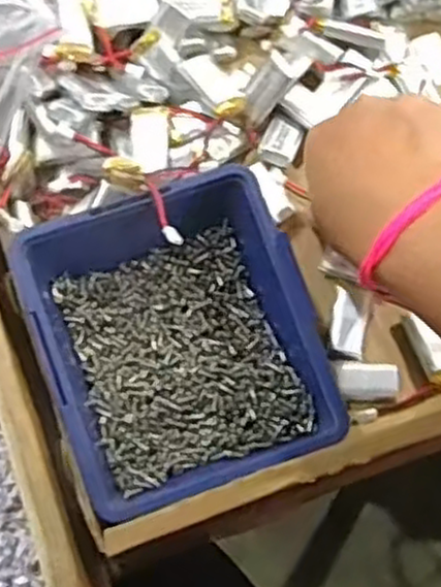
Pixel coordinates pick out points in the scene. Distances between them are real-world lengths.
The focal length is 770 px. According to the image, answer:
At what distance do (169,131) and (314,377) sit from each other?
6.28 inches

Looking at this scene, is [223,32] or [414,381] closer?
[414,381]

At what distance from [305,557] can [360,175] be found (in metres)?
0.869

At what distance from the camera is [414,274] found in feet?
0.983

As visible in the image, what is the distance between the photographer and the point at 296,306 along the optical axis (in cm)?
36.8

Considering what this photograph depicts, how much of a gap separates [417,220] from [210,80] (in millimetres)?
188

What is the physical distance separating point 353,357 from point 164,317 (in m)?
0.100

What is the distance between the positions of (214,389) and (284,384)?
3.5 centimetres

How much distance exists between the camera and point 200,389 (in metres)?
0.380

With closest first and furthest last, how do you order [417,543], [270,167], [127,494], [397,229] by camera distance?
[397,229], [127,494], [270,167], [417,543]

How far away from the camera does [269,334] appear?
38.4 centimetres

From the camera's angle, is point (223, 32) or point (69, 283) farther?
point (223, 32)

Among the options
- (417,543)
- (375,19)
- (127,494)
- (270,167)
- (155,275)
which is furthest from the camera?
(417,543)

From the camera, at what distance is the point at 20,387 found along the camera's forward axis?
0.345 metres

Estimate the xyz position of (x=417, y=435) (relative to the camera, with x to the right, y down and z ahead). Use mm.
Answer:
(88, 64, 348)

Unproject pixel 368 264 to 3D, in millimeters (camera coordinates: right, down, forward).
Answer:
(58, -11, 312)

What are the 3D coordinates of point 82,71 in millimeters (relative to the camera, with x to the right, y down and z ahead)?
(-78, -125, 441)

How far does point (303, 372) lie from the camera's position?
0.368 meters

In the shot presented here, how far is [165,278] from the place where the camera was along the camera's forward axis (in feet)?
1.301

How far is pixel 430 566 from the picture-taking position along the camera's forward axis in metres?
1.084

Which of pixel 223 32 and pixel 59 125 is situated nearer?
pixel 59 125

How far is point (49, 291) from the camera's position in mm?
374

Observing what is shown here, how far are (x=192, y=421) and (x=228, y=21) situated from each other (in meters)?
0.239
